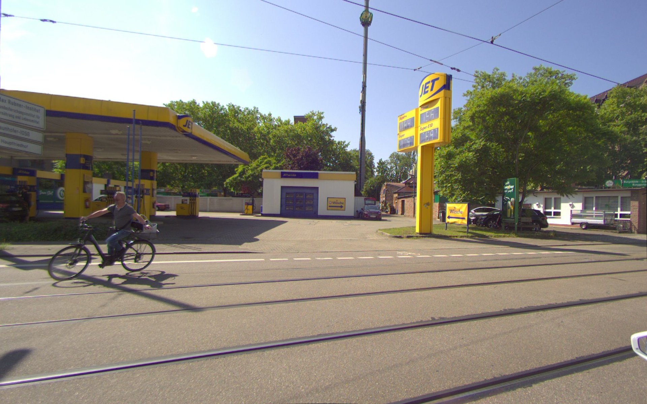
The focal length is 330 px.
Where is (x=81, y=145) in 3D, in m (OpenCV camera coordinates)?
(-13.25, -3.06, 17.96)

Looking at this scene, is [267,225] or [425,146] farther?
[267,225]

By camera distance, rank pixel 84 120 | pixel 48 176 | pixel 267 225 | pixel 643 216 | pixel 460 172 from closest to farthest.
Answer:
pixel 84 120 < pixel 267 225 < pixel 460 172 < pixel 643 216 < pixel 48 176

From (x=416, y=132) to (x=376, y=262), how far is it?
11.1m

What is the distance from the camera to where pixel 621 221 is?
26.6 metres

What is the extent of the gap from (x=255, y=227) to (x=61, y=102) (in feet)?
32.9

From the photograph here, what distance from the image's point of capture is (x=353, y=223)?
2322cm

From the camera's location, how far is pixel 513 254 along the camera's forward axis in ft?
36.9

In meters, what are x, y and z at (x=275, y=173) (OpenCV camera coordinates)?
(-5.06, -3.01, 33.16)

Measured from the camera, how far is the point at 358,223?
2429cm

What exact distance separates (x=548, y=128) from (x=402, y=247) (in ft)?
56.5

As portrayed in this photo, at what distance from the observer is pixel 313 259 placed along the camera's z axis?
29.4 feet

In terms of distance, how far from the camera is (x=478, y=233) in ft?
60.0

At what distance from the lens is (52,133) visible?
1835 centimetres

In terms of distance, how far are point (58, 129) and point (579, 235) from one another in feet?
98.6

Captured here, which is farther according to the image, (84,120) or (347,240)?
(84,120)

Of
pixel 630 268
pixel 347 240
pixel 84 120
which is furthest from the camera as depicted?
pixel 84 120

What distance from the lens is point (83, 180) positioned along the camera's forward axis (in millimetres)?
18069

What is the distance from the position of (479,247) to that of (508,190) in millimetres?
8935

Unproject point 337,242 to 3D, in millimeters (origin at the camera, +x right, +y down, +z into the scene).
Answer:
(463, 1503, 13619)

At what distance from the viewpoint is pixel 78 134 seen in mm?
17903

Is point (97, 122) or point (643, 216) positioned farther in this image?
point (643, 216)

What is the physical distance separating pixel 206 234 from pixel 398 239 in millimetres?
8545
